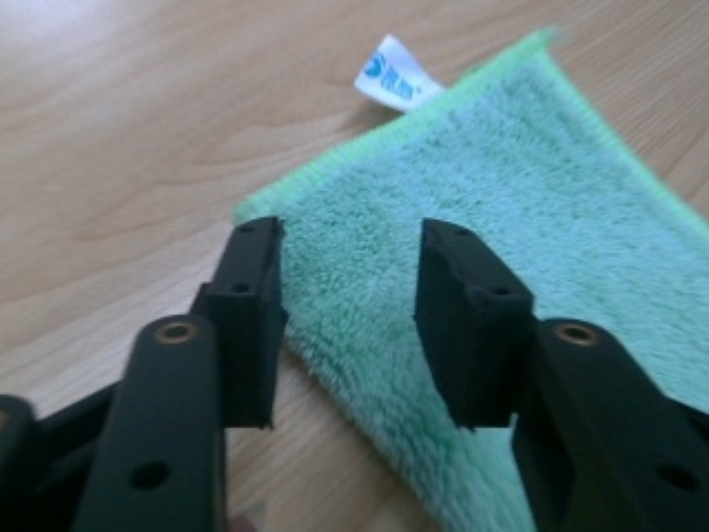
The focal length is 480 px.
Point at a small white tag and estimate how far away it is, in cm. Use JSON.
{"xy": [393, 80], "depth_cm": 14.7}
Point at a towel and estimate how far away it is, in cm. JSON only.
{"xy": [504, 160], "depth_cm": 14.6}
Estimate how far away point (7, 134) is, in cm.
14.1
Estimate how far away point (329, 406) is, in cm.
12.0
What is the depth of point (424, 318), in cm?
9.8
